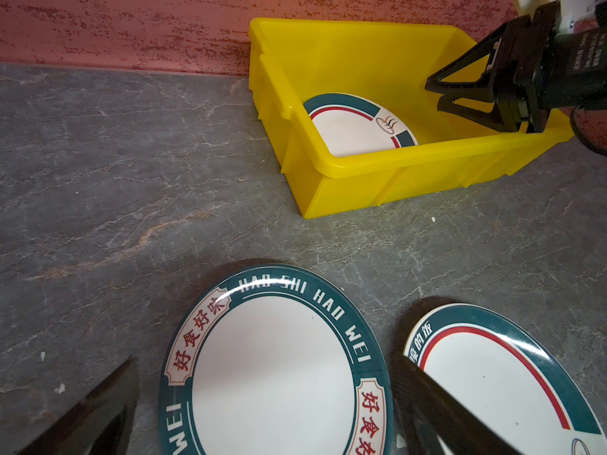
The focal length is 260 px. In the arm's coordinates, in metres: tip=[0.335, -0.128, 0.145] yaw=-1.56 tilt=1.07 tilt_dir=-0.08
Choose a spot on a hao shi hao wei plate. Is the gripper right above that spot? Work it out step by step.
Hao shi hao wei plate: at (271, 374)
Where the gripper would land: (239, 391)
Gap right in the image ≈ 0.025 m
Gap up in the image ≈ 0.011 m
Image right, in the arm's axes = (cos(yaw), sin(yaw)) = (cos(-1.56), sin(-1.56)) = (0.011, -1.000)
Image up, in the arm's axes = (-sin(yaw), cos(yaw)) = (1.000, 0.011)
Move = gap right · image right + gap up · image up = 0.025 · (0.011, -1.000) + 0.011 · (1.000, 0.011) = (0.011, -0.025) m
New position = tip + move = (0.335, -0.128) + (0.011, -0.025) = (0.346, -0.153) m
Length of the move = √(0.011² + (-0.025)²) = 0.027 m
Lined up (within 0.02 m)? 0.027 ≥ 0.02, so no
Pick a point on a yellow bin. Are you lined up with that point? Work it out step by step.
Yellow bin: at (358, 185)
Where the gripper would land: (239, 391)
Gap right in the image ≈ 0.107 m
Gap up in the image ≈ 0.165 m
Image right, in the arm's axes = (cos(yaw), sin(yaw)) = (cos(-1.56), sin(-1.56)) = (0.011, -1.000)
Image up, in the arm's axes = (-sin(yaw), cos(yaw)) = (1.000, 0.011)
Move = gap right · image right + gap up · image up = 0.107 · (0.011, -1.000) + 0.165 · (1.000, 0.011) = (0.166, -0.105) m
New position = tip + move = (0.335, -0.128) + (0.166, -0.105) = (0.501, -0.233) m
Length of the move = √(0.166² + (-0.105)²) = 0.196 m
Lined up (within 0.02 m)? 0.196 ≥ 0.02, so no
